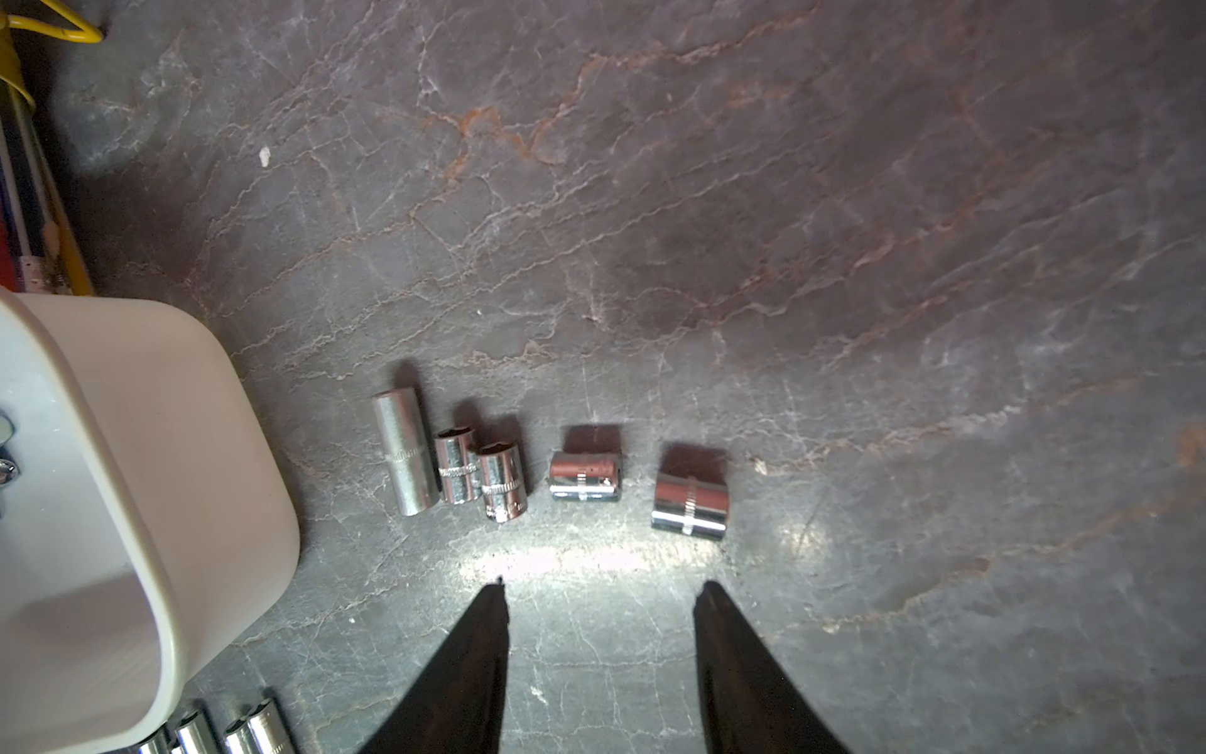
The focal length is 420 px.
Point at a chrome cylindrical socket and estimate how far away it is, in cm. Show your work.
Location: (396, 404)
Opposite edges: (391, 390), (421, 512)
Size in the image = √((421 − 391)² + (512 − 390)²) = 126 px
True size ≈ 4.8 cm
Depth = focal length × true size ÷ size in the image = 420 × 4.8 ÷ 126 = 16.0 cm
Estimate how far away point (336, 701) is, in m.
0.22
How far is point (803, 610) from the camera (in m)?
0.16
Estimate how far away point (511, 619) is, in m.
0.19
